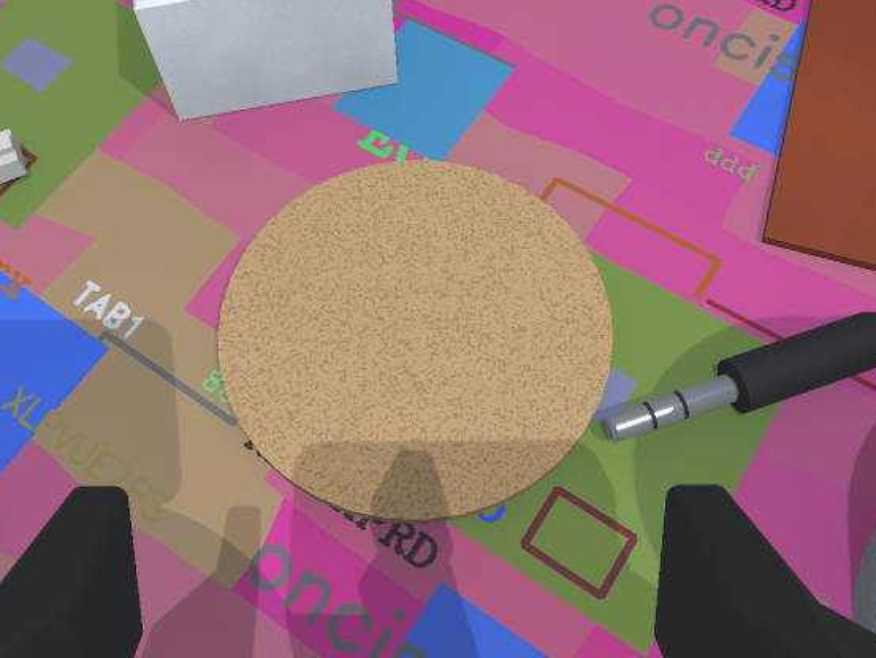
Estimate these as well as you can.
<question>Tell me if the tool tip is pointed at the box @ column 263, row 0 with no more than 3 centimeters of miss. Yes or no?</question>
<answer>no</answer>
<question>Operator check: the plug @ column 776, row 371 left or right of TCP?</question>
<answer>right</answer>
<question>Looking down the gripper's axis, how far ahead of the tips is the coaster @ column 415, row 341?</question>
<answer>~10.4 centimeters</answer>
<question>Need the left-right offset of the coaster wrt the fingertips.</question>
<answer>right by 0.6 centimeters</answer>
<question>If the gripper moves 20 centimeters in the direction it points, is it still short of the plug @ column 776, row 371, or not? Yes or no?</question>
<answer>no</answer>
<question>teleop check: sideways distance from claw to point column 805, row 543?</question>
<answer>right by 8.8 centimeters</answer>
<question>What's the hand-relative offset to point column 781, row 65?</question>
<answer>right by 10.7 centimeters, up by 5.0 centimeters, forward by 16.2 centimeters</answer>
<question>Work out how much the end effector should move sideways and vertically to point at point column 632, row 92.</question>
<answer>right by 6.6 centimeters, up by 4.3 centimeters</answer>
